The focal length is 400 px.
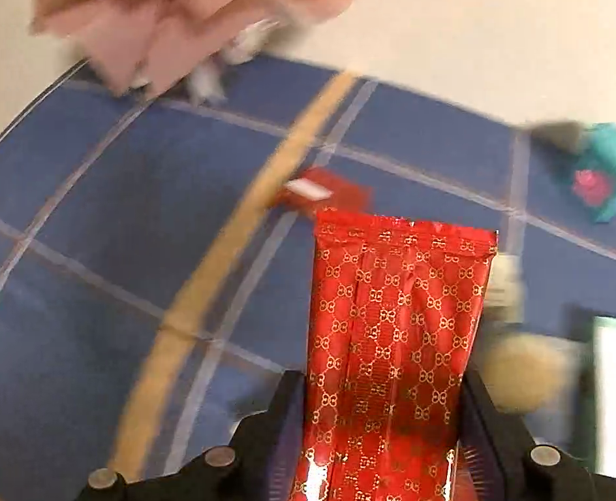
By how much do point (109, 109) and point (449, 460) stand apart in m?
0.525

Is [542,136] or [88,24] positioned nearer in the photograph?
[88,24]

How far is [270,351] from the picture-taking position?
11.50 inches

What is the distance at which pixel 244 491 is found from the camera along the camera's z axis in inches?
2.68

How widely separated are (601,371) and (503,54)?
1.204 ft

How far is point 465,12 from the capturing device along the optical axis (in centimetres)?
37.5

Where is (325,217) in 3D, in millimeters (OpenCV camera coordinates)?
(5, -9, 116)

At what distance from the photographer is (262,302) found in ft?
1.030

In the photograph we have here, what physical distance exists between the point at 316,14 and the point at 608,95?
13.99 inches

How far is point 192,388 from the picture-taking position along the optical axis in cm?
27.3

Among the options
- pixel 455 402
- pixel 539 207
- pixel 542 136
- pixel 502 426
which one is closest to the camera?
pixel 502 426

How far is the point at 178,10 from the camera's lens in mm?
311

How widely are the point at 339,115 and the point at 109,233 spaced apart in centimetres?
28.1

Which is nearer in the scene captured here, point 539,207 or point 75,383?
point 75,383

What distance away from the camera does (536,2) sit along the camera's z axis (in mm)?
328

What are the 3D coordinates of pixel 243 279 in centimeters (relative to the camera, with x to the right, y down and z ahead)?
(-5.3, 2.3, 32.5)

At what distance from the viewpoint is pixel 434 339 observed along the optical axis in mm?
101

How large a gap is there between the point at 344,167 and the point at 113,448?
329mm

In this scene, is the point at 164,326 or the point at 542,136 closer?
the point at 164,326

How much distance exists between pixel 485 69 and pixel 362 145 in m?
0.186

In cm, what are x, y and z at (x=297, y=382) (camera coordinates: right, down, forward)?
(-0.3, 3.5, 10.4)

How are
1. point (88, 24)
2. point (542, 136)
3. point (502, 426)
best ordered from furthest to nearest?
1. point (542, 136)
2. point (88, 24)
3. point (502, 426)

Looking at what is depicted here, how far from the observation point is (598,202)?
356mm
